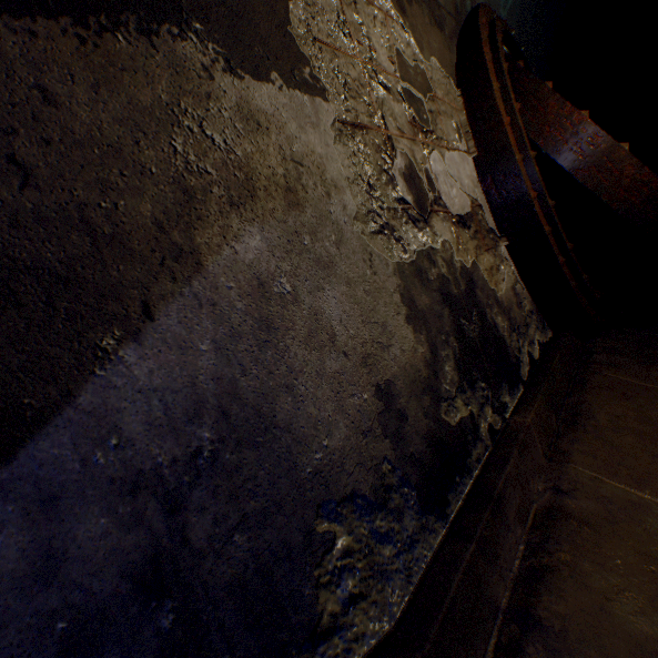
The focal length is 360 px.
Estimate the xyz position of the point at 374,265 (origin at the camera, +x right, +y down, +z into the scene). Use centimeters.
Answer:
(16, -23, 128)

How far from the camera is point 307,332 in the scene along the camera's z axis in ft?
3.17

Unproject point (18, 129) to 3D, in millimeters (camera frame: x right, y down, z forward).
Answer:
(-613, -394, 692)

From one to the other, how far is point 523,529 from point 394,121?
183 cm

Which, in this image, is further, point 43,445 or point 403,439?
point 403,439

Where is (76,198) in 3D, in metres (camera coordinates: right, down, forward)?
(-0.52, -0.27, 0.72)

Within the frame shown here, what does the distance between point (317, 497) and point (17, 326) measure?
736 millimetres

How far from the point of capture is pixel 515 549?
130 centimetres

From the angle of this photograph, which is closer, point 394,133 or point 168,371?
point 168,371

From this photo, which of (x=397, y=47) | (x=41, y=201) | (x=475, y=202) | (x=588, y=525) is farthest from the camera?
(x=475, y=202)

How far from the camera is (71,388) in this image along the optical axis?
685 millimetres

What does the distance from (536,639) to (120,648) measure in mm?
1073

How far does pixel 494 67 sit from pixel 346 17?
1.53m

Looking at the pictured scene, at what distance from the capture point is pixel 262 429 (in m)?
0.85

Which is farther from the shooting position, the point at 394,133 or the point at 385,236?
the point at 394,133

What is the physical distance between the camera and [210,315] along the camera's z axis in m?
0.82

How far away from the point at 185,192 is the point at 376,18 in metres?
1.60

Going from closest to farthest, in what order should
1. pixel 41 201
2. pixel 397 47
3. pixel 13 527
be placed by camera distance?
1. pixel 13 527
2. pixel 41 201
3. pixel 397 47

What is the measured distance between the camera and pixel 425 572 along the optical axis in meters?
1.07

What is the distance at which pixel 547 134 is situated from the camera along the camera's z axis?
2369 millimetres

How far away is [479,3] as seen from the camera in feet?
9.14

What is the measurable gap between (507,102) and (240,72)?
2.17 meters

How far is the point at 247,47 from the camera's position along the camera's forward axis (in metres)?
1.04
